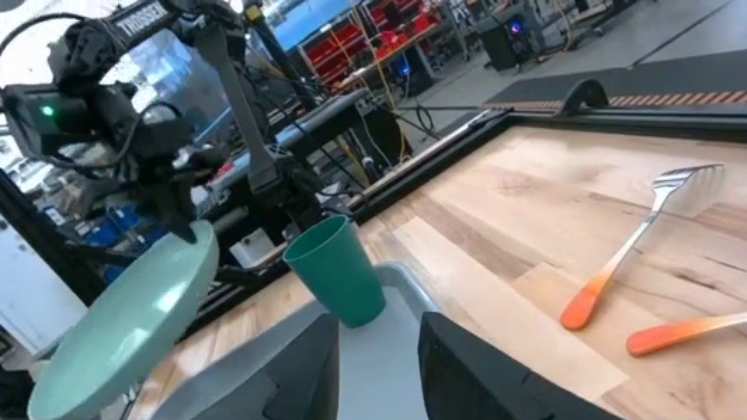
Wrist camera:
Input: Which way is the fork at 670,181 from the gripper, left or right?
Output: right
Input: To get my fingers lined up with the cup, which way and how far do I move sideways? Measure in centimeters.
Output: left by 2.1 cm
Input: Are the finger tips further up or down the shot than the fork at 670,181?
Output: down
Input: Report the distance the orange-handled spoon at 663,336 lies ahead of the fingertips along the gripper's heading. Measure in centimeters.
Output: 14.3 cm
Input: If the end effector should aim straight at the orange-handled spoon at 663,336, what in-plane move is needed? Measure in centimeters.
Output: right by 18.7 cm / down by 8.6 cm
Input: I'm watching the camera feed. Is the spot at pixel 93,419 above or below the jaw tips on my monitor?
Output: below
